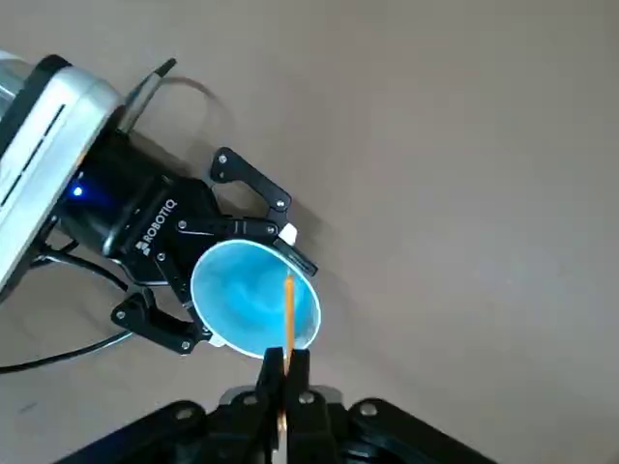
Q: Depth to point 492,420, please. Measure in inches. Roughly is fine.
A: Approx. 12 in.
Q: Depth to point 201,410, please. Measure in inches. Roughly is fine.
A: Approx. 4 in.
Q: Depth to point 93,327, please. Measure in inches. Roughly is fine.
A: Approx. 13 in.
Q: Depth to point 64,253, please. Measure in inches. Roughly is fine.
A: Approx. 8 in.
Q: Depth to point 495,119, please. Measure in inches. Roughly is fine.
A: Approx. 12 in.
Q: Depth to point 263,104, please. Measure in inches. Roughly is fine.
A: Approx. 12 in.
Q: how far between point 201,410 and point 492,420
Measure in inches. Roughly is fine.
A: Approx. 12 in.
